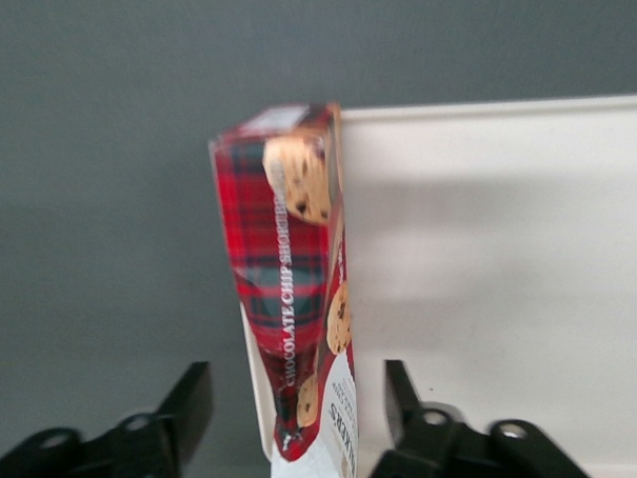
Q: Give the depth of the red cookie box relative to the camera.
A: Measured from the camera, the red cookie box is 11 centimetres away.
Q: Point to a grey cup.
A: I can't see the grey cup here.
Q: Distance between point (455, 28) and point (569, 1) please
A: A straight line from point (455, 28) to point (569, 1) would be 6 centimetres long.
